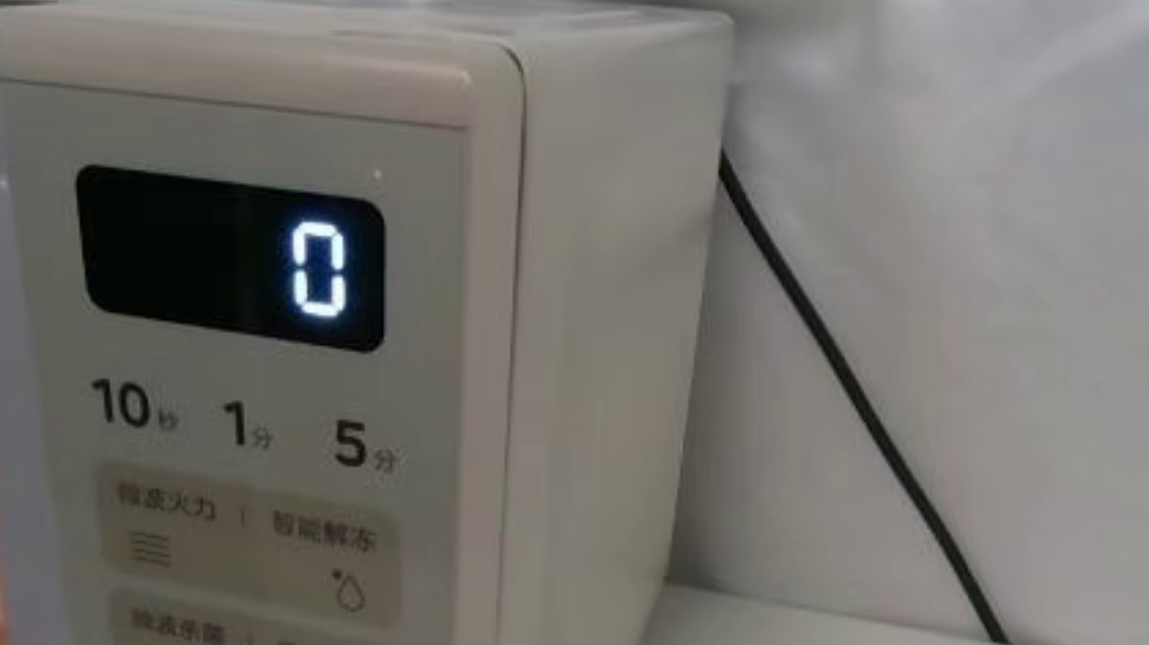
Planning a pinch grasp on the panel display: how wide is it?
0.9 inches
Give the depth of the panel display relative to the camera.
6.7 inches
